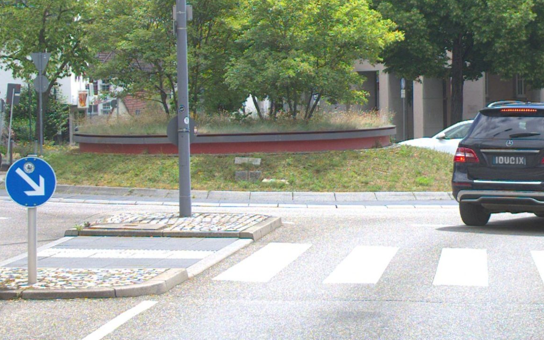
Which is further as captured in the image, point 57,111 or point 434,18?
point 57,111

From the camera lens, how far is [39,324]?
1173 centimetres

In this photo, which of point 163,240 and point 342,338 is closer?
point 342,338

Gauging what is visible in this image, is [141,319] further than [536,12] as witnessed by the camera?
No

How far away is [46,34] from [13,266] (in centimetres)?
4724

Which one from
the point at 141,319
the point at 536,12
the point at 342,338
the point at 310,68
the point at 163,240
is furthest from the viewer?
the point at 536,12

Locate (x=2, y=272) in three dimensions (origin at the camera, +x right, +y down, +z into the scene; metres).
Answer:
(-2.41, 0.91, 14.51)

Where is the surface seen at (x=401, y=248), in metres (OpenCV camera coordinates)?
(1.51, 0.90, 18.69)

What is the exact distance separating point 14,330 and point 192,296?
2413 mm

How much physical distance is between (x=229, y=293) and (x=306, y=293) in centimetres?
68

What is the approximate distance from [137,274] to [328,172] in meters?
17.0

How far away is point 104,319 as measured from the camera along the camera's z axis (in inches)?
466

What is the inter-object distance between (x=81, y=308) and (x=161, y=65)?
827 inches

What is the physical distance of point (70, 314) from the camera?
12180mm

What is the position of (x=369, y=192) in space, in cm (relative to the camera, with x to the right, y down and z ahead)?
(181, 42, 2998)

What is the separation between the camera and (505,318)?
1227 cm

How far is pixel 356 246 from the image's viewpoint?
742 inches

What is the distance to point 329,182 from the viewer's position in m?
30.4

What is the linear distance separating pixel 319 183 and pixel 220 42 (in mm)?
5385

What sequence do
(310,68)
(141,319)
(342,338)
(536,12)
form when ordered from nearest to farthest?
(342,338) → (141,319) → (310,68) → (536,12)

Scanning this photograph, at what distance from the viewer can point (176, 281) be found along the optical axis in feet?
45.3

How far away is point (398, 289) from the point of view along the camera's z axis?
14293 mm

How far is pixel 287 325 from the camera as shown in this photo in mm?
11951
